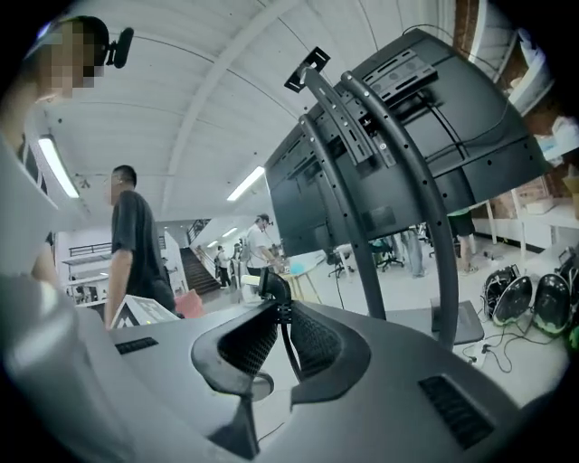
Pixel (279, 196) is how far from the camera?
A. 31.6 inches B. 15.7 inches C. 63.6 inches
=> A.
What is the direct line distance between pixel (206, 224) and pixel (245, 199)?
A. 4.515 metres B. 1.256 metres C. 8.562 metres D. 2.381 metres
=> D.
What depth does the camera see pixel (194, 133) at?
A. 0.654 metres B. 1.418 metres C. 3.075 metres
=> B.
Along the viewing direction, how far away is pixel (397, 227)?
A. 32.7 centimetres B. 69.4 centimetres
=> A.
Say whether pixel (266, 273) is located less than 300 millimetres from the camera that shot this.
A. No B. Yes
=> B.
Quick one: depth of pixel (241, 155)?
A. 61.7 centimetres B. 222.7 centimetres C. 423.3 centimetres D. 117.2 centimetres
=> B.
